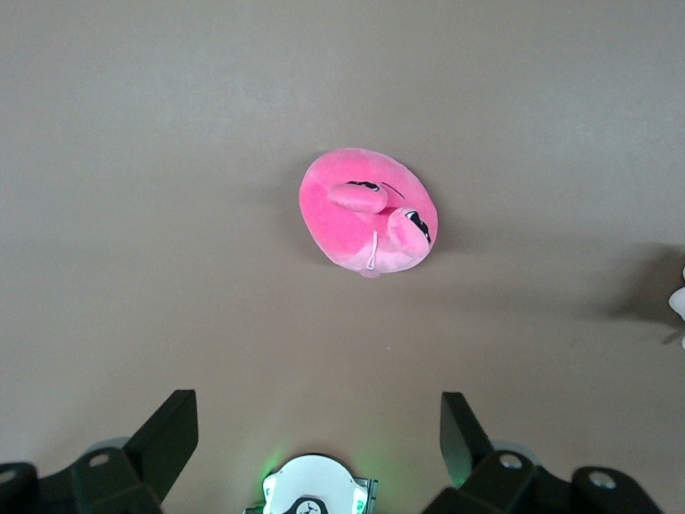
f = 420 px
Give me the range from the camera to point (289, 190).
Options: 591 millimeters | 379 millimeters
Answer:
591 millimeters
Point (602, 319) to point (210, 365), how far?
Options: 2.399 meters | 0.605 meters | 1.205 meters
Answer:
0.605 meters
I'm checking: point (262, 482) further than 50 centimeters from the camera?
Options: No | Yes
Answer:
Yes
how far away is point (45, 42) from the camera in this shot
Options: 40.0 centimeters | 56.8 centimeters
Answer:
56.8 centimeters
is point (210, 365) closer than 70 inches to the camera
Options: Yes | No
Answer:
Yes
